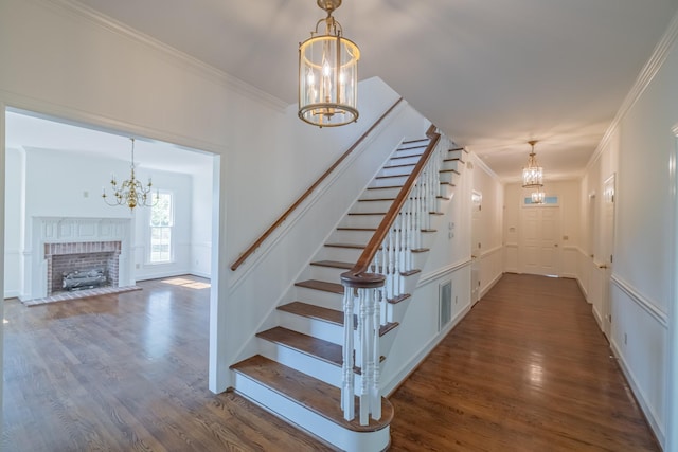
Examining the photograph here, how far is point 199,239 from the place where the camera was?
8031 millimetres

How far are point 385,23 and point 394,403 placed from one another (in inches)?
108

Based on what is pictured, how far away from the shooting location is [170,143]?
2141 mm

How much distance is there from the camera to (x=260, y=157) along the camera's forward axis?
9.19 feet

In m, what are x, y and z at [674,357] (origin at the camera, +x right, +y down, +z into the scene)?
(1.96, 0.77, 1.74)

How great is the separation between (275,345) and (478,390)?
6.00 feet

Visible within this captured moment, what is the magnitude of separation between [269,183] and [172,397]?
2.02 meters

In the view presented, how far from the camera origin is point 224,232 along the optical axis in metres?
2.50

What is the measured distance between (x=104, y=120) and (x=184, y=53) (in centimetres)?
75

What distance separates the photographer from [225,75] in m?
2.43

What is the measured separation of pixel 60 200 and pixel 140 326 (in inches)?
141

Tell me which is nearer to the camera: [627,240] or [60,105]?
[60,105]

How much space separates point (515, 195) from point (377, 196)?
651 cm

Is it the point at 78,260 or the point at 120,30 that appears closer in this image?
the point at 120,30

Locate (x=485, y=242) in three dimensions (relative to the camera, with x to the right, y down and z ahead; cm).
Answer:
(300, 35, 610)

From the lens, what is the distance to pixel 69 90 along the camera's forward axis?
5.44 ft

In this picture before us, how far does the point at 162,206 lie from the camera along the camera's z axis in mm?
7711

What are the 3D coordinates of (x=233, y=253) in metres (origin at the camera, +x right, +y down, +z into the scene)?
(-0.91, 0.24, 2.57)

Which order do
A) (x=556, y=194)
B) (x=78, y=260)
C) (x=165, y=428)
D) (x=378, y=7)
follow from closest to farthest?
(x=378, y=7) < (x=165, y=428) < (x=78, y=260) < (x=556, y=194)

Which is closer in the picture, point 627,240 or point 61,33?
point 61,33

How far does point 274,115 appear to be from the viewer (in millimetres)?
2934

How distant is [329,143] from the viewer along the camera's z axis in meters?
3.81

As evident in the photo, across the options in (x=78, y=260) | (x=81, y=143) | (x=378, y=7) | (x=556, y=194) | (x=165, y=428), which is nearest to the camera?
(x=378, y=7)
